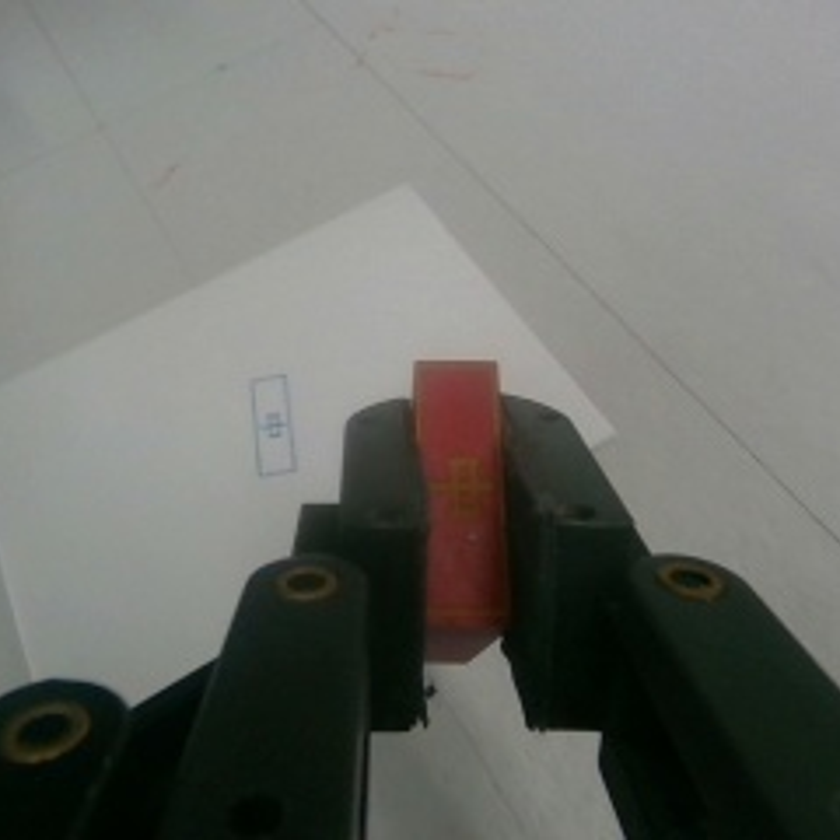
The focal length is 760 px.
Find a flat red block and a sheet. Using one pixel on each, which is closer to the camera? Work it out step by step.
Flat red block: at (460, 502), depth ≈ 9.3 cm
Sheet: at (169, 474), depth ≈ 19.8 cm
Depths: 9.3 < 19.8
Closer to the camera: flat red block
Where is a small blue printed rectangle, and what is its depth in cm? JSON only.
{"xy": [271, 425], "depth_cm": 20.1}
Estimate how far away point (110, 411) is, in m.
0.210
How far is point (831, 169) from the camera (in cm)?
21.9
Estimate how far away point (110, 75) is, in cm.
28.7
